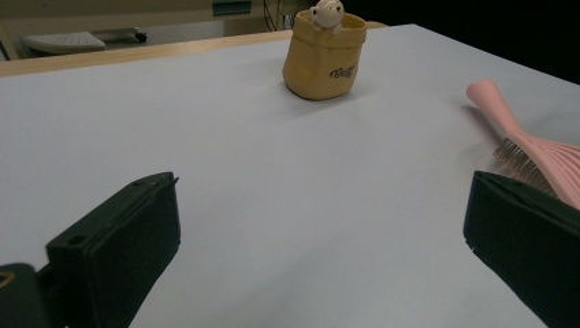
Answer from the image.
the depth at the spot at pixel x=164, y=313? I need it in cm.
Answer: The camera is 14.5 centimetres from the spot at pixel x=164, y=313.
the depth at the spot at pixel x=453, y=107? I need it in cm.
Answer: The camera is 36.5 centimetres from the spot at pixel x=453, y=107.
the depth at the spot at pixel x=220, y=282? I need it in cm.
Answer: The camera is 16.1 centimetres from the spot at pixel x=220, y=282.
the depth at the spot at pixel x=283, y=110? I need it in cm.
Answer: The camera is 30.9 centimetres from the spot at pixel x=283, y=110.
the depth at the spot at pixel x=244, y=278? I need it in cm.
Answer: The camera is 16.5 centimetres from the spot at pixel x=244, y=278.
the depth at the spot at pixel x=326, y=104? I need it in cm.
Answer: The camera is 32.9 centimetres from the spot at pixel x=326, y=104.
